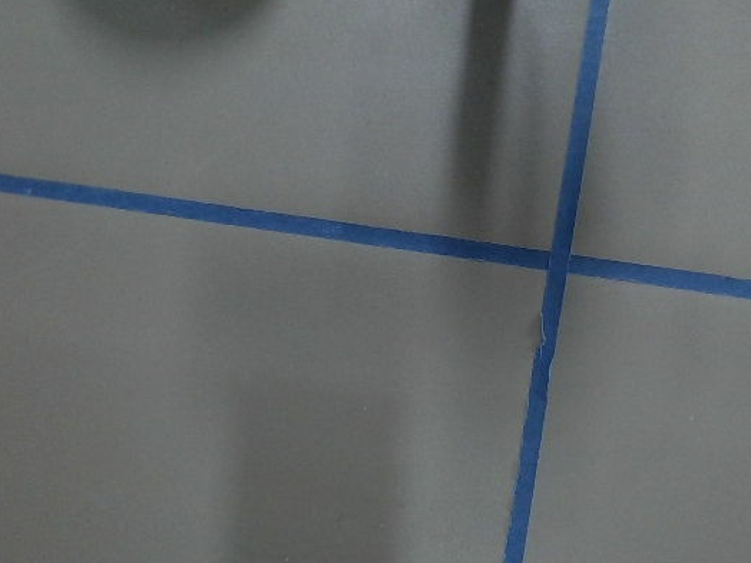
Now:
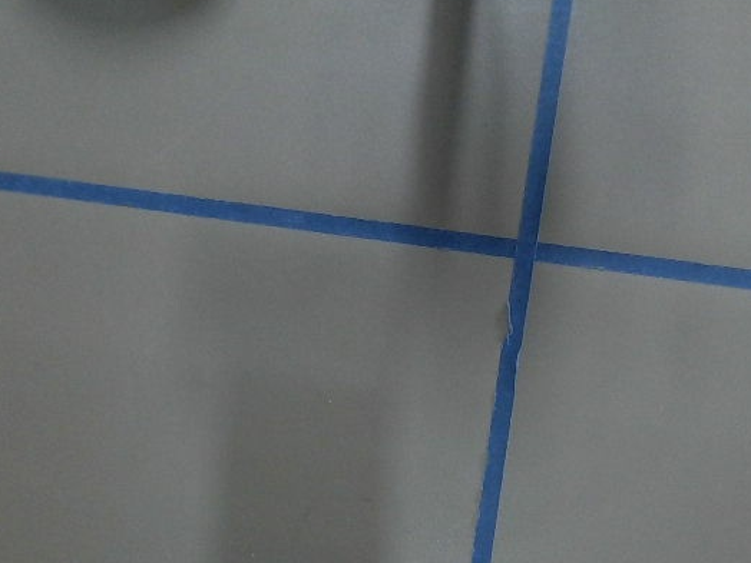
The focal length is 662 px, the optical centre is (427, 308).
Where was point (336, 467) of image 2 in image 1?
[369, 474]
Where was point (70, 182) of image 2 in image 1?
[112, 191]
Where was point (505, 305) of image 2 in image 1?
[538, 316]
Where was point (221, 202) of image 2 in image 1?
[260, 212]
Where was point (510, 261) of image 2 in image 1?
[544, 273]
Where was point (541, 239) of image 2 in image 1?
[574, 252]
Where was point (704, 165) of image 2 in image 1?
[734, 181]
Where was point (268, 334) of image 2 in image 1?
[305, 342]
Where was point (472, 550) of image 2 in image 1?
[503, 557]
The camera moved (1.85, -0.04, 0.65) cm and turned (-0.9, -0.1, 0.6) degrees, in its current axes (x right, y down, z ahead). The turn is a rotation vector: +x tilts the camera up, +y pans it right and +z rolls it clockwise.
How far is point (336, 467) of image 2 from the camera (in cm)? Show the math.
Same point in image 1: (369, 474)
Lens distortion: small
With the camera's turn undone = (369, 474) rotated by (0.9, 0.1, -0.6) degrees = (372, 464)
Disparity in x = 372 − 336 = 36 px
Pixels from centre = 372 − 427 = -55 px
Depth = (focal length × move right − pixels from centre × move ahead) / disparity = (662 × 1.85 − (-55) × 0.65) / 36 = (1224.7 − (-35.75)) / 36 = 1260.45 / 36 = 35.0 cm
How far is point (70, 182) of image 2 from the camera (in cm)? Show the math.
Same point in image 1: (112, 191)
Lens distortion: small
With the camera's turn undone = (112, 191) rotated by (0.9, 0.1, -0.6) degrees = (111, 184)
Disparity in x = 111 − 70 = 41 px
Pixels from centre = 111 − 427 = -316 px
Depth = (focal length × move right − pixels from centre × move ahead) / disparity = (662 × 1.85 − (-316) × 0.65) / 41 = (1224.7 − (-205.4)) / 41 = 1430.1 / 41 = 34.9 cm
